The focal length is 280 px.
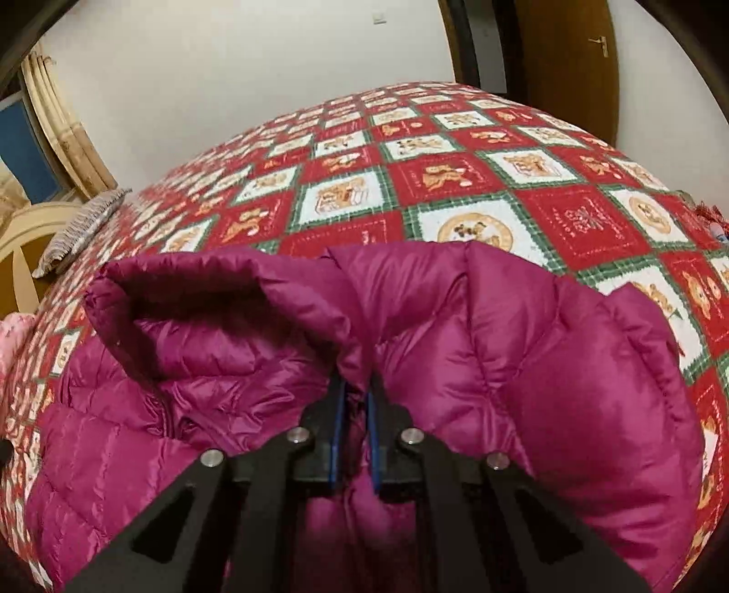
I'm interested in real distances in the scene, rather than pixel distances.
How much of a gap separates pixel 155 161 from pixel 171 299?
6.453ft

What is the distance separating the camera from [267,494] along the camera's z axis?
0.052 meters

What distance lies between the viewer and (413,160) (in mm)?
255

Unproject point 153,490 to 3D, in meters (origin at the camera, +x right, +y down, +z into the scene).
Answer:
(-0.105, 0.091, 0.093)

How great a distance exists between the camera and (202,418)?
114 mm

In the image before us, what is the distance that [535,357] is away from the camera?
0.289ft

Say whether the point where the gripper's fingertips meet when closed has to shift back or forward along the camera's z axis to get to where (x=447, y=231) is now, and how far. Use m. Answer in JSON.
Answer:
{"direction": "forward", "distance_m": 0.043}

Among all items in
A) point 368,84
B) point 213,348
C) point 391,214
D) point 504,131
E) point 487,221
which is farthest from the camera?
point 368,84

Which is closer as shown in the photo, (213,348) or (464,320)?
(464,320)

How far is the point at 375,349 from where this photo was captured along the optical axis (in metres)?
0.115

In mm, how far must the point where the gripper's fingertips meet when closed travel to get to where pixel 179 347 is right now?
101

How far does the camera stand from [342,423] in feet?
0.286

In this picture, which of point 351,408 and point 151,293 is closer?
point 351,408

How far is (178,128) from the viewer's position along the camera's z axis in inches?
47.84

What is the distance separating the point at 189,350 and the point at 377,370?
100mm

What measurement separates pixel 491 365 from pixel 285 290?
84 millimetres

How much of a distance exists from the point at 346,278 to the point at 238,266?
0.168ft

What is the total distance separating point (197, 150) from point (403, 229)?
6.119ft

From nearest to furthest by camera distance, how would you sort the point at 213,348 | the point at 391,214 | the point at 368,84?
the point at 213,348, the point at 391,214, the point at 368,84

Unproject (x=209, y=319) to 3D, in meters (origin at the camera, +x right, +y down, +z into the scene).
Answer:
(-0.078, 0.004, 0.135)

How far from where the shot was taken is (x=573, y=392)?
0.222ft

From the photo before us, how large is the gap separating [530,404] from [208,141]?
1964mm

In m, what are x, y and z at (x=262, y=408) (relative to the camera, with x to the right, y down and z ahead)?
(-0.040, 0.040, 0.109)

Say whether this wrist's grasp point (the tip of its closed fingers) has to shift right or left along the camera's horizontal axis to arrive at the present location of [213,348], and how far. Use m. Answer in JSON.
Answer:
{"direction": "left", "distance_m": 0.074}

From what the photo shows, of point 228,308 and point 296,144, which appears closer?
point 228,308

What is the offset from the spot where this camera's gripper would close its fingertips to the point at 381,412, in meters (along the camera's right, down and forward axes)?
(0.007, -0.003, -0.041)

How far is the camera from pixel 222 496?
52mm
